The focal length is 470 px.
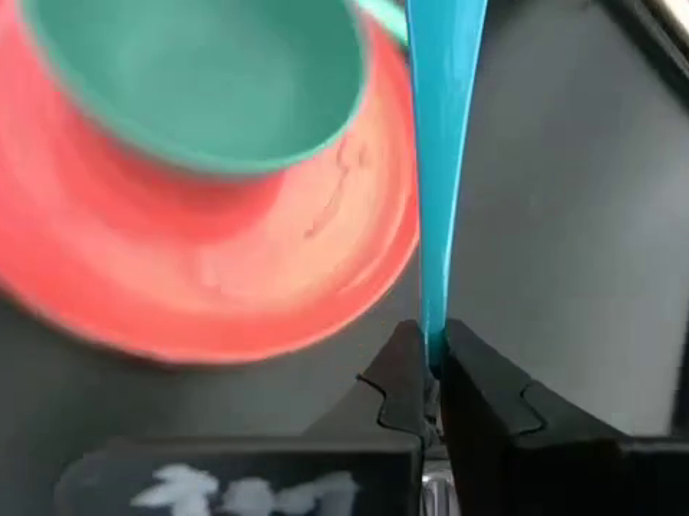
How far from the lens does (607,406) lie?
1.213 feet

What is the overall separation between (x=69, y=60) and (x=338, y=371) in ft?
0.670

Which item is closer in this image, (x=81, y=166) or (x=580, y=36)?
(x=81, y=166)

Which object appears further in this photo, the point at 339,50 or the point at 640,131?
the point at 640,131

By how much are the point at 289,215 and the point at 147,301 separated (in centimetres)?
9.1

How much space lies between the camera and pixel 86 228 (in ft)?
0.760

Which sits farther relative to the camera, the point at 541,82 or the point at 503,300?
the point at 541,82

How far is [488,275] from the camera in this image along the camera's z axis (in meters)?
0.347

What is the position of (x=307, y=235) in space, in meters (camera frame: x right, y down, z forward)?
(-0.021, -0.013, 0.276)

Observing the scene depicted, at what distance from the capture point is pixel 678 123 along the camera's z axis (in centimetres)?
50.8

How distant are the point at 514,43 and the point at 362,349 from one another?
32.0 cm

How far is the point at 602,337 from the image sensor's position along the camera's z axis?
15.13 inches

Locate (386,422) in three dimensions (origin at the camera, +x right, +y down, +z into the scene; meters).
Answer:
(0.006, 0.021, 0.059)

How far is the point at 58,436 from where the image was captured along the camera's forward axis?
215 mm

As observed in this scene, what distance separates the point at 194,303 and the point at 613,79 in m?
0.484

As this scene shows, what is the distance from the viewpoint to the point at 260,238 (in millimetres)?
264

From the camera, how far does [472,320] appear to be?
331 mm
